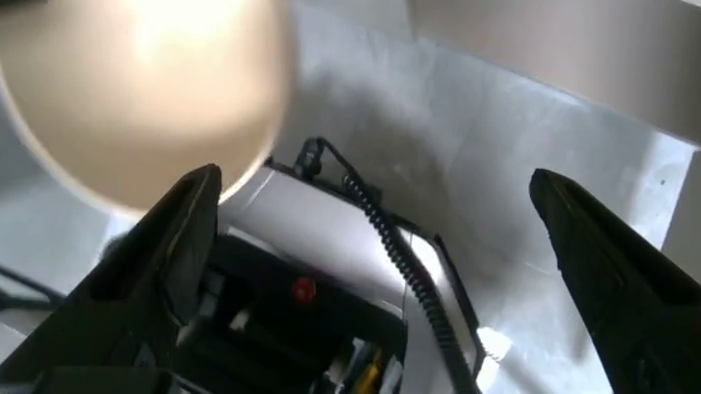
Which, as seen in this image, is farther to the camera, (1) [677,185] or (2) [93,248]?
(2) [93,248]

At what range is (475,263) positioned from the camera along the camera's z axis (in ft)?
2.188

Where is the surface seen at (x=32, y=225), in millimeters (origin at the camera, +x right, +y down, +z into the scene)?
(-532, 48, 685)

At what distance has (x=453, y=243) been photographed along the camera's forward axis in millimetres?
675

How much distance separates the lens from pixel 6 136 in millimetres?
575

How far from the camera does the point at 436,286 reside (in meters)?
0.459

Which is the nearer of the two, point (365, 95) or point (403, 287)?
point (403, 287)

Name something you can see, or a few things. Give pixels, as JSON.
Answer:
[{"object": "bowl", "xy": [136, 77]}]

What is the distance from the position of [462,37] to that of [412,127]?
163mm

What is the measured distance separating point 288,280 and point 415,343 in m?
0.167

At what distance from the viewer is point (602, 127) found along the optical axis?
0.598 meters

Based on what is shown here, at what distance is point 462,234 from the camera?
26.28 inches

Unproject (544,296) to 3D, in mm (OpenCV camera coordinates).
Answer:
(304, 156, 652)

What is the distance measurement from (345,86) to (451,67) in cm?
16.7

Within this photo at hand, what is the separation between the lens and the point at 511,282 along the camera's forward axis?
0.658 meters

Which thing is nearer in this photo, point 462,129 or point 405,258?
point 405,258

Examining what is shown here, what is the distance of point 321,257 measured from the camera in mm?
490

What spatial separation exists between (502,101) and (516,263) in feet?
0.828
